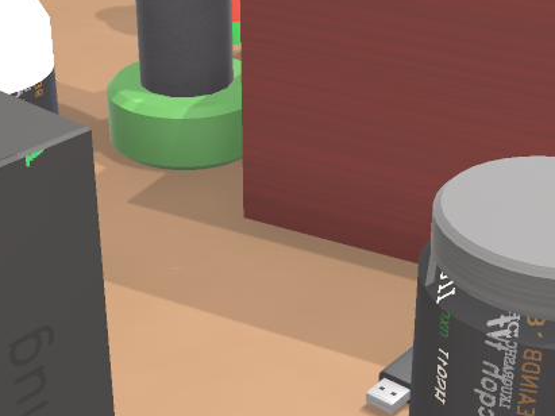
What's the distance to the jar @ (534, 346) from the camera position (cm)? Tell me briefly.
29.3 cm, roughly.
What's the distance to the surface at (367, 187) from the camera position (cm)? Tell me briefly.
53.6 cm, roughly.
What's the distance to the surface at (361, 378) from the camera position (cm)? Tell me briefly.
46.5 cm, roughly.
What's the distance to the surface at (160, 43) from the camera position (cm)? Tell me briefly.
60.8 cm, roughly.
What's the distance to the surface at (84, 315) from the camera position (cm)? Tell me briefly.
26.2 cm, roughly.
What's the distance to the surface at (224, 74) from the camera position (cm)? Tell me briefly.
62.5 cm, roughly.
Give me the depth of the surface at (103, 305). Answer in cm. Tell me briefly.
Roughly 26.6 cm from the viewpoint.
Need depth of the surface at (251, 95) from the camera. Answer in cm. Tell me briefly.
The depth is 54.5 cm.
